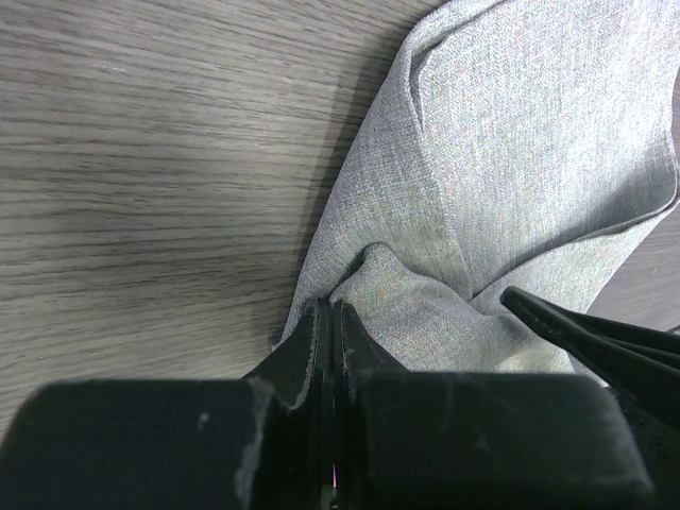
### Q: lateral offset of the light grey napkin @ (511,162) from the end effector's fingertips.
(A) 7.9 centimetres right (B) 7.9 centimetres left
(A) 7.9 centimetres right

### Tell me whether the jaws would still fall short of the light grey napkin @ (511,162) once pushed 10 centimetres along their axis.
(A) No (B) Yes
(A) No

